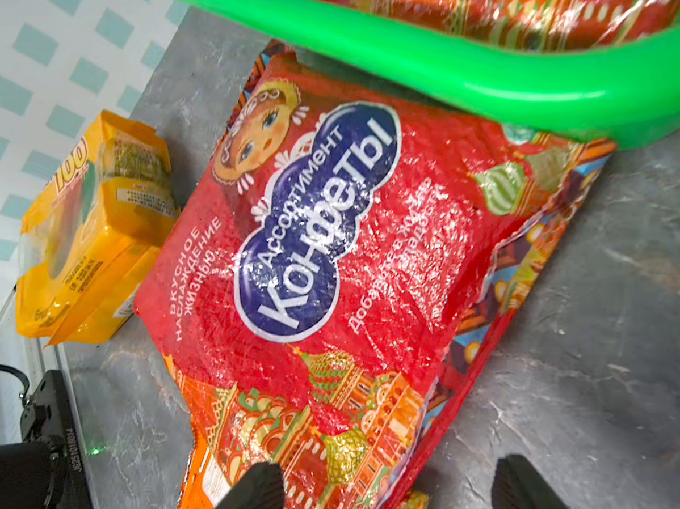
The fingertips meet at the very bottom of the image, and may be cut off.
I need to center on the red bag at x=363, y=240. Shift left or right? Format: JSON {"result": "left"}
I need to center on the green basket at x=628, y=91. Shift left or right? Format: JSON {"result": "right"}
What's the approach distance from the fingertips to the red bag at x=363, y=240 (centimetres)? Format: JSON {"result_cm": 9.3}
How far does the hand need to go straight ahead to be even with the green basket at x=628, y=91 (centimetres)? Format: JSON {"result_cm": 3.2}
